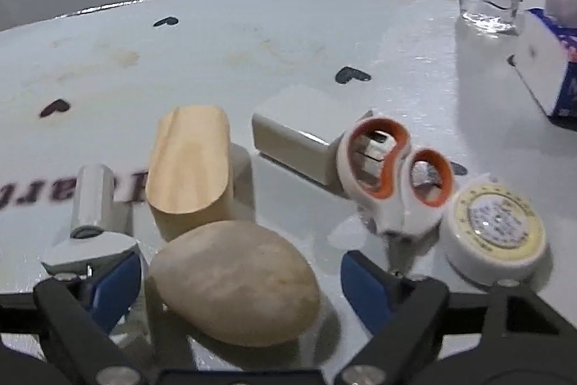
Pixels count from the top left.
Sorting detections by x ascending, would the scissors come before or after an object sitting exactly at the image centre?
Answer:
after
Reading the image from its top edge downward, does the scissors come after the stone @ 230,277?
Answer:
no
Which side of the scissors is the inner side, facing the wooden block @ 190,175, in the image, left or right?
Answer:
left
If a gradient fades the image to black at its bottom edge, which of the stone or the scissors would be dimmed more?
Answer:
the stone
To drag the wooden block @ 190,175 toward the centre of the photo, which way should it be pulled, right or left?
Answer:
right
